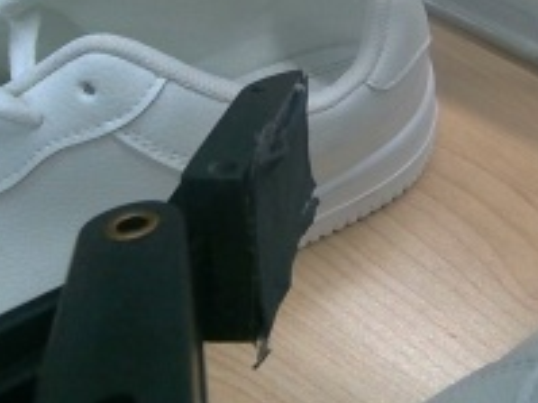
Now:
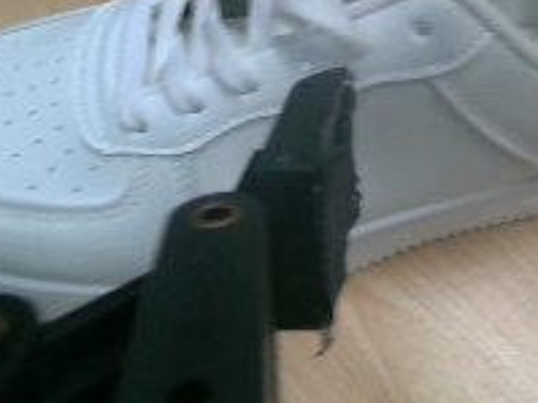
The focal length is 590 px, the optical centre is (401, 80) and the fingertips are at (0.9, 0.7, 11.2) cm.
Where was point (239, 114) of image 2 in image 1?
out of view
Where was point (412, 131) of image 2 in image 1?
[113, 189]
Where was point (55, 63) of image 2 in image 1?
out of view
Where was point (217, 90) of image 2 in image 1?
out of view
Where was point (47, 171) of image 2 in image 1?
out of view
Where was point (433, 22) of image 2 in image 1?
[99, 80]
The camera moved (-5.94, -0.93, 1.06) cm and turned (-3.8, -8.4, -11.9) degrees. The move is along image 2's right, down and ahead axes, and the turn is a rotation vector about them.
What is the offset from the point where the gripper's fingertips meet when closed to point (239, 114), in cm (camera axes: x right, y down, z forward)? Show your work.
In image 1: out of view, so can't triangulate
Depth by eye ≈ 15.6 cm
Right of the camera = (x − centre x) × depth ÷ focal length = (239 − 401) × 15.6 ÷ 590 = -4.3 cm
Down from the camera = (y − centre y) × depth ÷ focal length = (114 − 80) × 15.6 ÷ 590 = 0.9 cm
From the fingertips = (right, down, depth) − fingertips = (-4.3, 0.9, 15.6) − (0.9, 0.7, 11.2) = (-5.2, 0.2, 4.4) cm
Between the fingers? no
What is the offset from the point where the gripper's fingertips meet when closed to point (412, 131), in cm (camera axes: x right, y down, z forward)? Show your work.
In image 1: (113, 189)
Lens distortion: small
Corrected for the turn = (113, 189) rotated by (3.8, 8.4, 11.9) degrees = (204, 95)
Shift in x = 204 − 412 = -208 px
Pixels from centre = 204 − 401 = -197 px
Depth = (focal length × move right − pixels from centre × move ahead) ÷ shift = (590 × (-5.94) − (-197) × 1.06) ÷ (-208) = (-3504.6 − (-208.82)) ÷ (-208) = -3295.78 ÷ (-208) = 15.8 cm
Right of the camera = (x − centre x) × depth ÷ focal length = (412 − 401) × 15.8 ÷ 590 = 0.3 cm
Down from the camera = (y − centre y) × depth ÷ focal length = (131 − 80) × 15.8 ÷ 590 = 1.4 cm
From the fingertips = (right, down, depth) − fingertips = (0.3, 1.4, 15.8) − (0.9, 0.7, 11.2) = (-0.6, 0.7, 4.6) cm
Between the fingers? no
